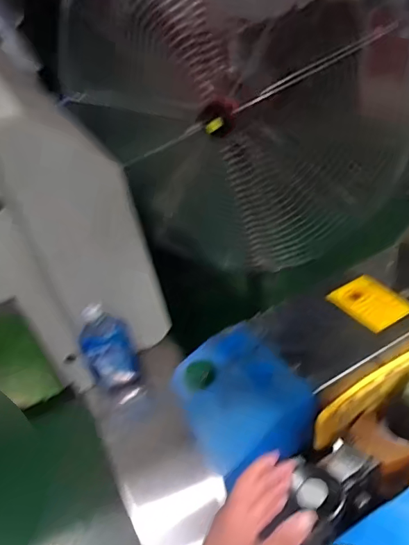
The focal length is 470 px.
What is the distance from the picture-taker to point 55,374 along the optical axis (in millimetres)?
1008

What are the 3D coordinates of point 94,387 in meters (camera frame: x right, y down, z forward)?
(-0.240, 0.254, 1.024)

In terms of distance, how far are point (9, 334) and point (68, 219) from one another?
0.28 metres

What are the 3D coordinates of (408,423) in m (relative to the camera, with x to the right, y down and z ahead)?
(0.269, 0.198, 0.570)

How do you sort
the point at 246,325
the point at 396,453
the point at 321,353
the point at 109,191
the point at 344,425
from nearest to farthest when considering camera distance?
1. the point at 396,453
2. the point at 344,425
3. the point at 246,325
4. the point at 109,191
5. the point at 321,353

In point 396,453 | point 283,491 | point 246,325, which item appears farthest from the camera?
point 246,325

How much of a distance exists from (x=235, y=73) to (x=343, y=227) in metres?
0.40

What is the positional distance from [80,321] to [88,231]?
7.56 inches

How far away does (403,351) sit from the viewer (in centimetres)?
67.3

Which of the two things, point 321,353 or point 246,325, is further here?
point 321,353

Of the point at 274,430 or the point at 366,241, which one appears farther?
the point at 366,241

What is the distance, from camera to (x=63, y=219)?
863mm

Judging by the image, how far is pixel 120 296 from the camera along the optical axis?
0.99m

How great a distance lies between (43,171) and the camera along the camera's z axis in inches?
30.95

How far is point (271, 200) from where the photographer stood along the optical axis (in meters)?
1.03

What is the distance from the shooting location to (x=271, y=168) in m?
1.05

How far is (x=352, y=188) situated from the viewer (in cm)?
107.2

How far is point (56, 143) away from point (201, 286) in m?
1.12

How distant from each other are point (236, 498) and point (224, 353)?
322mm

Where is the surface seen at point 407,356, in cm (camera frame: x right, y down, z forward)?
(30.6, 12.6, 66.6)

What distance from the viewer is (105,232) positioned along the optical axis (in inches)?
36.00

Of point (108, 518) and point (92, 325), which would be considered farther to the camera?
point (92, 325)

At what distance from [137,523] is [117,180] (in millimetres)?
602
